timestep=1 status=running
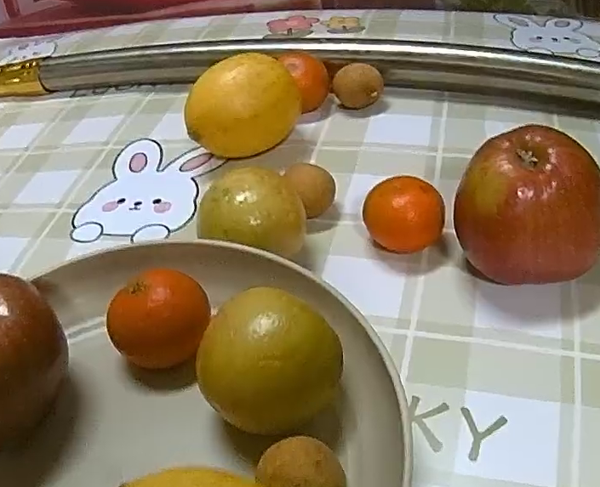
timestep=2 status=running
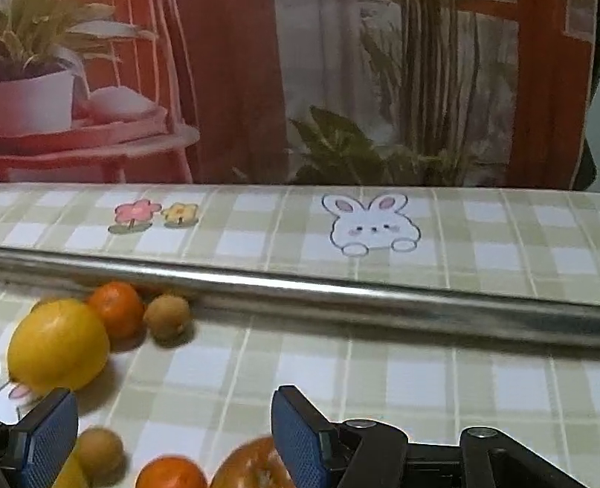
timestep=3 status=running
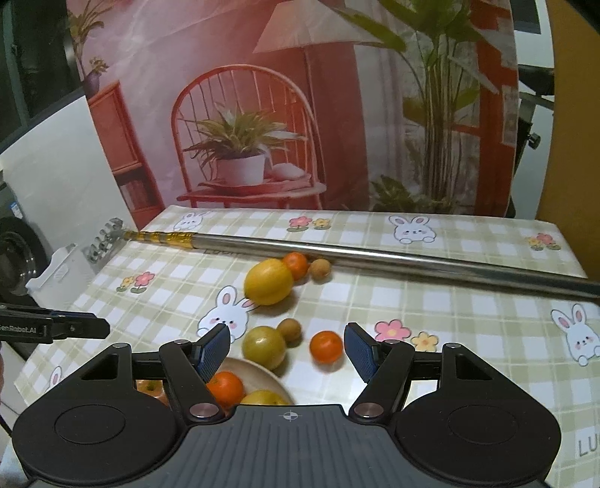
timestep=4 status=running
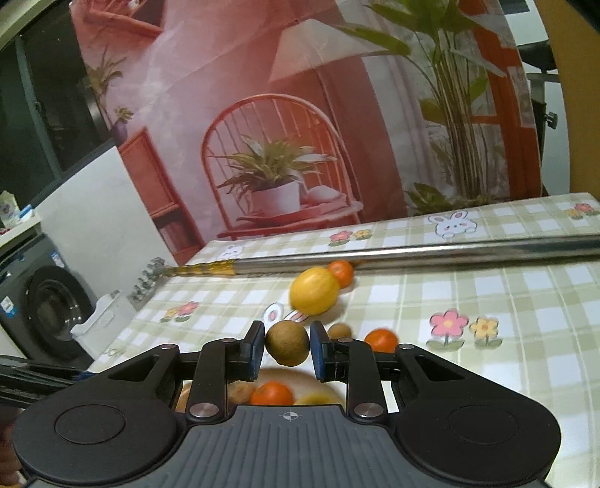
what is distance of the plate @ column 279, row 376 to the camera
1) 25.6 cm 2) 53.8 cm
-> 1)
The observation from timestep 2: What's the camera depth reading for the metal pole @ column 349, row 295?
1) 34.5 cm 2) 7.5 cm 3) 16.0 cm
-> 1)
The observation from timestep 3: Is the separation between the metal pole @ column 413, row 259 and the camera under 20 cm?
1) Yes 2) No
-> 2)
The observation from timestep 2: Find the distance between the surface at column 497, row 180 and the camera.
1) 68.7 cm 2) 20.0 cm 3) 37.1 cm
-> 1)
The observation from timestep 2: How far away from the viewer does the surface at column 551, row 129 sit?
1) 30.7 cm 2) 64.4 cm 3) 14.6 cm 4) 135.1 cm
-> 2)
